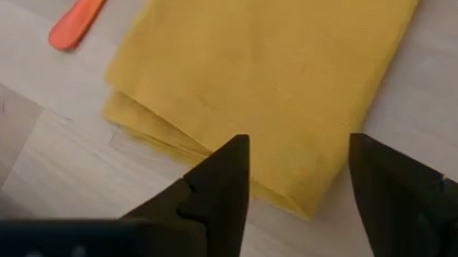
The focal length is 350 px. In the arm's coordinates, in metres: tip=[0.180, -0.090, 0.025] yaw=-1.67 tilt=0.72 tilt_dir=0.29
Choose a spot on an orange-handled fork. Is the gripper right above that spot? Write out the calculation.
Orange-handled fork: at (68, 32)
Spot straight below the gripper: (315, 155)
Gap right in the picture ≈ -0.139 m
Gap up in the picture ≈ 0.074 m
Picture right, in the arm's axes = (cos(yaw), sin(yaw)) = (cos(-1.67), sin(-1.67)) = (-0.099, -0.995)
Picture up, in the arm's axes = (-sin(yaw), cos(yaw)) = (0.995, -0.099)
Move = gap right * picture right + gap up * picture up = -0.139 * (-0.099, -0.995) + 0.074 * (0.995, -0.099) = (0.087, 0.131) m
Goal = tip + move = (0.180, -0.090) + (0.087, 0.131) = (0.267, 0.041) m
Distance to move = sqrt(0.087^2 + 0.131^2) = 0.157 m
Lined up (within 0.02 m)? 0.157 >= 0.02, so no
